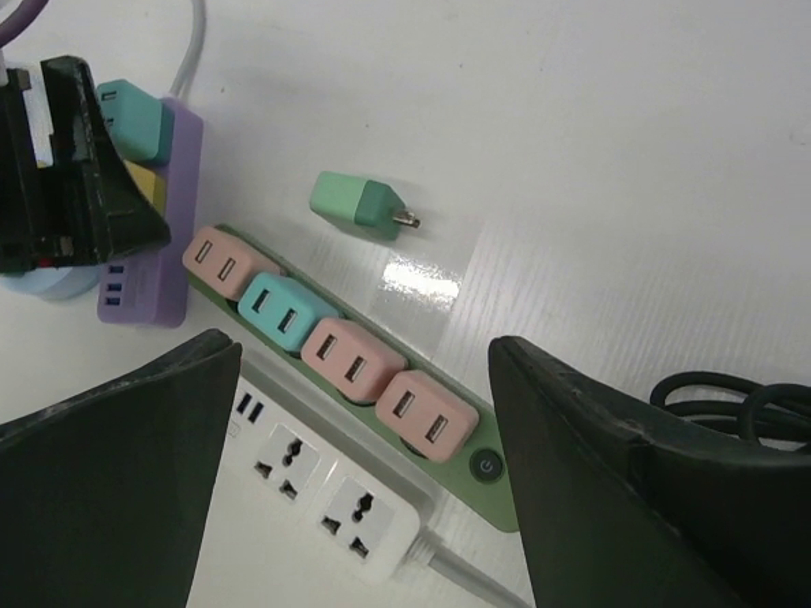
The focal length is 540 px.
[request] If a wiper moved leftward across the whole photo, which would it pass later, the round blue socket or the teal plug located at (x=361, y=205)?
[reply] The round blue socket
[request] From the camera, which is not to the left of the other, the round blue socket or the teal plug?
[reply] The teal plug
